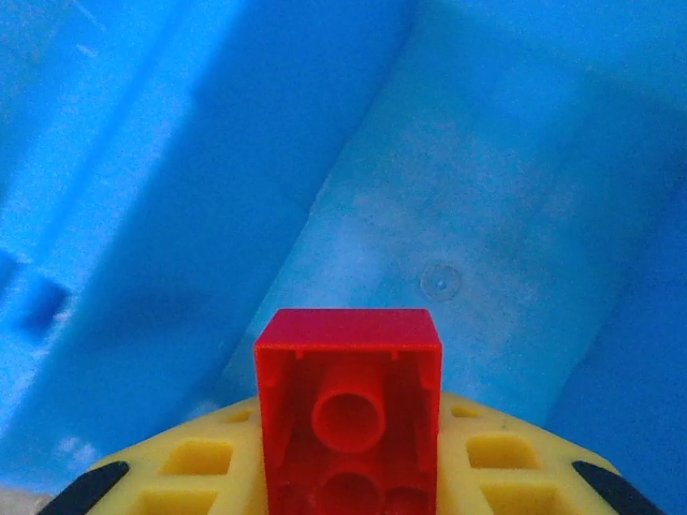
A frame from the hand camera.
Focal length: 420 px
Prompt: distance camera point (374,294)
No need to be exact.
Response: 18 centimetres

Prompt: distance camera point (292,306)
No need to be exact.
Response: 18 centimetres

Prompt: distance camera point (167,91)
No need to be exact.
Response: 8 centimetres

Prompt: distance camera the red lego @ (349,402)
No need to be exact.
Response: 7 centimetres

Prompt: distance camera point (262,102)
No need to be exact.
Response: 10 centimetres

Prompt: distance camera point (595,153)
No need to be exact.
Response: 17 centimetres

